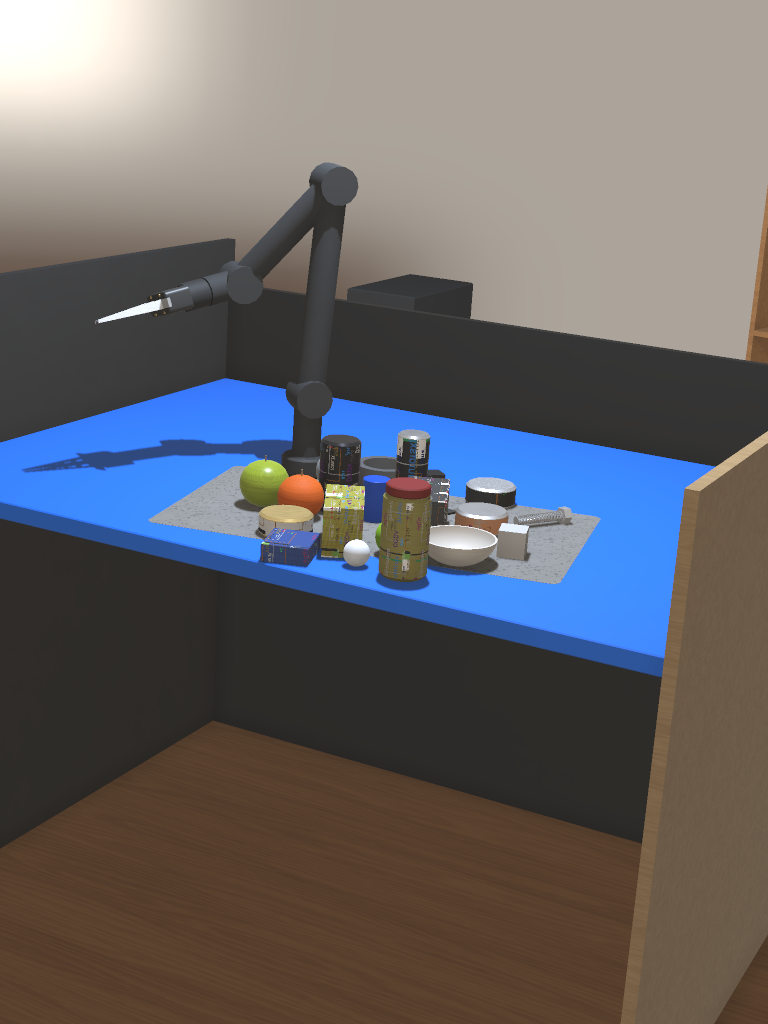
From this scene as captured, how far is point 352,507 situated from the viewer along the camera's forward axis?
2.469m

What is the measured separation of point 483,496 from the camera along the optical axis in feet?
9.111

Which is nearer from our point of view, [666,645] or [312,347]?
[666,645]

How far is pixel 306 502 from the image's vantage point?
2.630 metres

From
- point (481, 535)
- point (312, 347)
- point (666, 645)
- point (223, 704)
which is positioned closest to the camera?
point (666, 645)

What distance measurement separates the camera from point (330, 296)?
2827mm

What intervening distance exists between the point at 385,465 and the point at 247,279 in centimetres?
39.8

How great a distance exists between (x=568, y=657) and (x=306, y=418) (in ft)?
2.838

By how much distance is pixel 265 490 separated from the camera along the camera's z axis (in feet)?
8.778

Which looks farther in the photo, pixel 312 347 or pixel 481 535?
pixel 312 347

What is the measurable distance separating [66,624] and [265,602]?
570 mm

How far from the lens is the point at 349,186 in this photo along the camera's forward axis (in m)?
2.769

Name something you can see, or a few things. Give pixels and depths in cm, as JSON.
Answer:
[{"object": "ball", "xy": [356, 553], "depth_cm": 243.2}, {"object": "cylinder", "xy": [374, 497], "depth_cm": 265.5}]

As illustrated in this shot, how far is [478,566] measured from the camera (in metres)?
2.490

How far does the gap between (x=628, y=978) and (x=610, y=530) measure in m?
0.743

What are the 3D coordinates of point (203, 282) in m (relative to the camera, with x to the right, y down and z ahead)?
(-0.306, -0.390, 2.816)

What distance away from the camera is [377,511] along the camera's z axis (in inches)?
104.81

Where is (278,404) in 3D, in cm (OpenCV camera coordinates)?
(-21.8, -22.2, 342.9)
